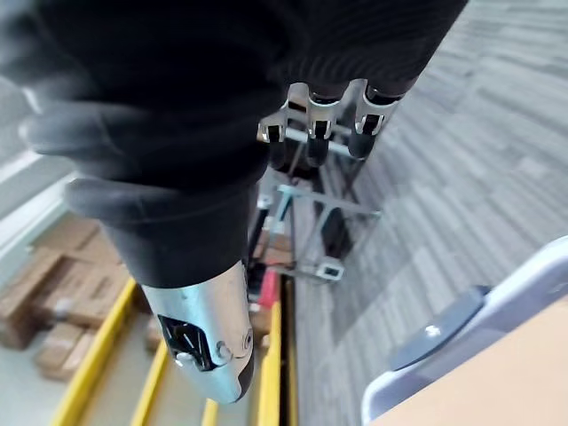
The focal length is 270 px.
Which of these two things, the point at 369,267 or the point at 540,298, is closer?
the point at 540,298

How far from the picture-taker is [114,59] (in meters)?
0.037

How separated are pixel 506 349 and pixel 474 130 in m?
1.059

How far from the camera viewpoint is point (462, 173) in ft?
3.280

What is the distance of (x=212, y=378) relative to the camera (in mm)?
111

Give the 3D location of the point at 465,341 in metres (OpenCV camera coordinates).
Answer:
(0.192, 0.121, 0.275)

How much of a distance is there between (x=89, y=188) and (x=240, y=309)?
0.199 feet

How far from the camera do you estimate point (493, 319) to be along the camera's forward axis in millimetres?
254

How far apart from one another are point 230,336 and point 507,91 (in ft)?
4.046

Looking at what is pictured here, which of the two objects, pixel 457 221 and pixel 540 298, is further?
pixel 457 221

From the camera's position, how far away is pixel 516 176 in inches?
32.04

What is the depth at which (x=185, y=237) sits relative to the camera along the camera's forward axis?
0.065 meters

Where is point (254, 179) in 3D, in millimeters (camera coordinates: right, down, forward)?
(-6, -11, 68)

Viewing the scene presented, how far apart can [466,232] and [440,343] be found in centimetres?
79.2

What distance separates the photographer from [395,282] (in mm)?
1203

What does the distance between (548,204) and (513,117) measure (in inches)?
13.18

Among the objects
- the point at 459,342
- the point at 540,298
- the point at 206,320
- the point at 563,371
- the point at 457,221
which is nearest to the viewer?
the point at 206,320

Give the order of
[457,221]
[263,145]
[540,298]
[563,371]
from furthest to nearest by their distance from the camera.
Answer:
[457,221], [540,298], [563,371], [263,145]

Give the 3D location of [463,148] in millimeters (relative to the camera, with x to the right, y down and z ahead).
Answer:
(706, -282, 1023)

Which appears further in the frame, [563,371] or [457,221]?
[457,221]

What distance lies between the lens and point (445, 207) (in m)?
1.036

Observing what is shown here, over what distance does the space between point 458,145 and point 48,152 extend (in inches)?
50.46

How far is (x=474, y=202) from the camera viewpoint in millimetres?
925
